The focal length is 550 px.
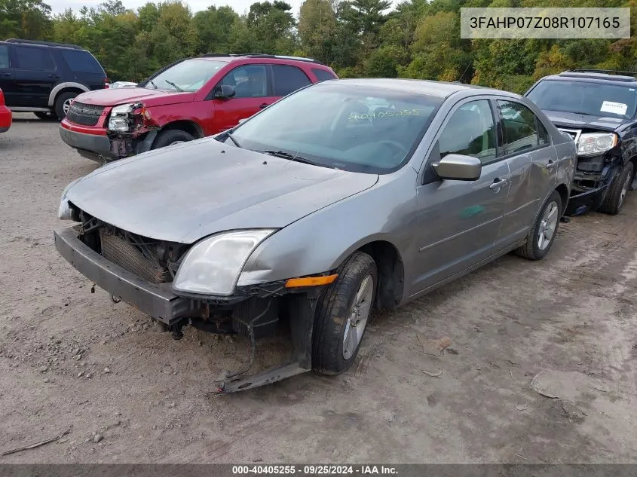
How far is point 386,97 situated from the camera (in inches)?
160

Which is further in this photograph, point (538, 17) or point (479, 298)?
point (538, 17)

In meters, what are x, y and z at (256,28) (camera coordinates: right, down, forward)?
(-6.84, -23.26, 60.44)

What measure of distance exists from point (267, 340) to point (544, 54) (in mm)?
32452

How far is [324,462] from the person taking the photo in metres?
2.56

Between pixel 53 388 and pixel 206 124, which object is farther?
pixel 206 124

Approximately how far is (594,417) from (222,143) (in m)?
3.03

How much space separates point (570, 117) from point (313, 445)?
656 cm

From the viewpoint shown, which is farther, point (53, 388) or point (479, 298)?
point (479, 298)

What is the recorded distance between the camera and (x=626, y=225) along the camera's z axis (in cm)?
723

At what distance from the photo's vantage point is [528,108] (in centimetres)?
503

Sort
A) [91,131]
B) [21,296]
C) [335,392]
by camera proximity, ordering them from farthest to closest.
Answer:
[91,131]
[21,296]
[335,392]

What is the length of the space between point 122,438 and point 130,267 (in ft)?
3.02

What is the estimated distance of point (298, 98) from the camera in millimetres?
4480

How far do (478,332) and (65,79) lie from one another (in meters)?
11.8

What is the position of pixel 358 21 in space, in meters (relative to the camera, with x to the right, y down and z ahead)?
(4.44, -24.15, 60.78)

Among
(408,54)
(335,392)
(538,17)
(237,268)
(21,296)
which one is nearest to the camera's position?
(237,268)

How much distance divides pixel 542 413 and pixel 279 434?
58.8 inches

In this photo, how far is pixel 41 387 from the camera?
2.92 m

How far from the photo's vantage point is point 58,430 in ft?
8.61

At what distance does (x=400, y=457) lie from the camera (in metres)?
2.62

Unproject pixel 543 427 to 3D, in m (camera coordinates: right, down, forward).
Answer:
(1.21, 1.02, 2.95)

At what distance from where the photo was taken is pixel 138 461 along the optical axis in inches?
97.5
